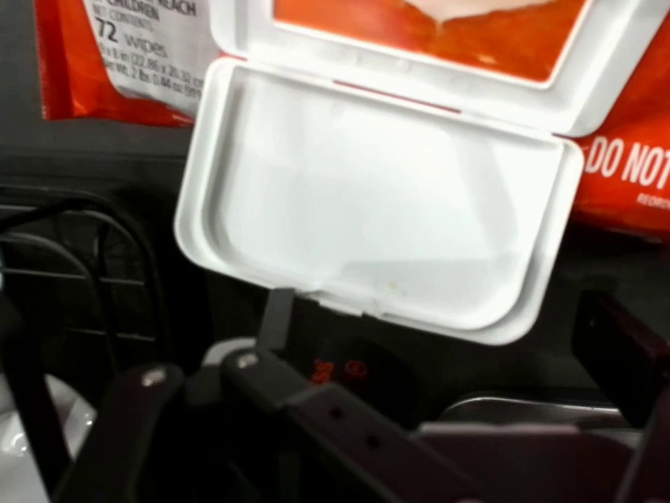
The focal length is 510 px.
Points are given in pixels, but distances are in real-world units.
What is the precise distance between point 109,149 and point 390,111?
0.510ft

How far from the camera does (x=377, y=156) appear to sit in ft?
0.49

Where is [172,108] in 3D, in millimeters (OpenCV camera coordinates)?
(-56, -49, 177)

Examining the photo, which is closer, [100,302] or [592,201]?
[592,201]

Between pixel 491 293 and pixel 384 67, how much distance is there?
0.07m

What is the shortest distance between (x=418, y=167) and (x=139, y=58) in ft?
0.31

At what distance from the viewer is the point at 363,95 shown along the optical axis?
0.468ft

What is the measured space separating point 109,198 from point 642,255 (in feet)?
0.68

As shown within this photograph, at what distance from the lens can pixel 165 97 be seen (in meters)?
0.17

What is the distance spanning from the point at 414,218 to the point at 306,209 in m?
0.03

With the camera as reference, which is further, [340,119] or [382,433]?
[340,119]

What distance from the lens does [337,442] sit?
8.3 centimetres

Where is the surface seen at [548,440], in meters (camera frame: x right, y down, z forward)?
(0.039, 0.035, 0.093)

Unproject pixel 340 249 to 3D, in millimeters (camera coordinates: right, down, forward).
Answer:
(2, -1, 155)

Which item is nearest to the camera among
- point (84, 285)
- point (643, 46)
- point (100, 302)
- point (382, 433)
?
point (382, 433)

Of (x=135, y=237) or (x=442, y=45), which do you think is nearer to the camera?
(x=442, y=45)

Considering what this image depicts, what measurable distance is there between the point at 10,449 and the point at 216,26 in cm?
16.1

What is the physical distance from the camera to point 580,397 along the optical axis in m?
0.23

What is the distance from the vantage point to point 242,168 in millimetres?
155

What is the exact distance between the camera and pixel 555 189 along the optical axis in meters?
0.14

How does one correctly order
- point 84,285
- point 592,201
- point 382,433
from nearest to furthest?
point 382,433, point 592,201, point 84,285

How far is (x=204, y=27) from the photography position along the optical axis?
14.6 cm

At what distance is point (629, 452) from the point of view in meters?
0.09
